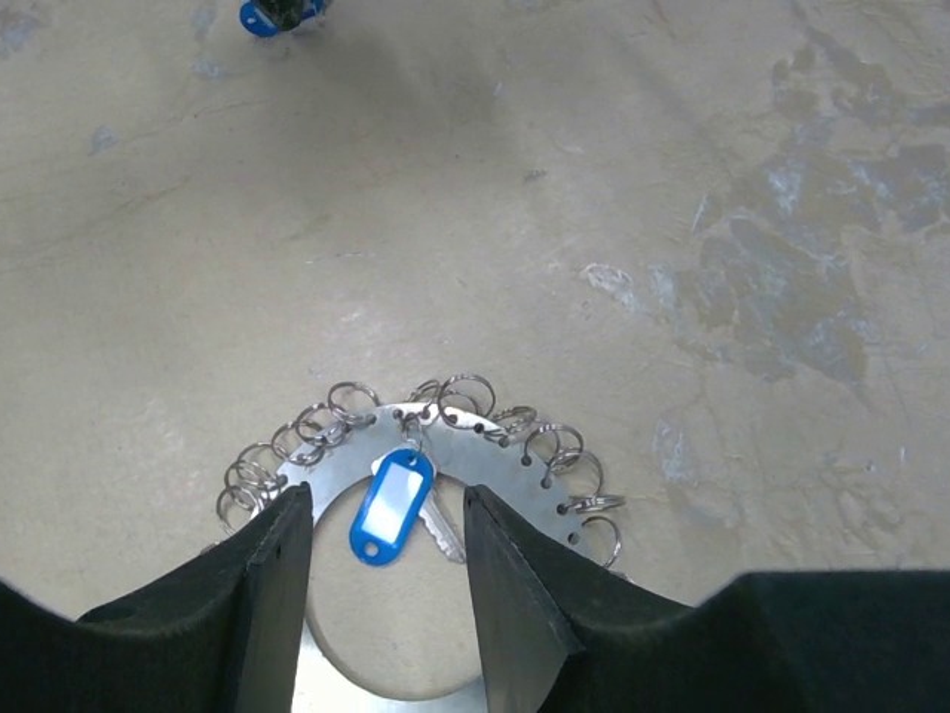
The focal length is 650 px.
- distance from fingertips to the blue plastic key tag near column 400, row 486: 113 millimetres
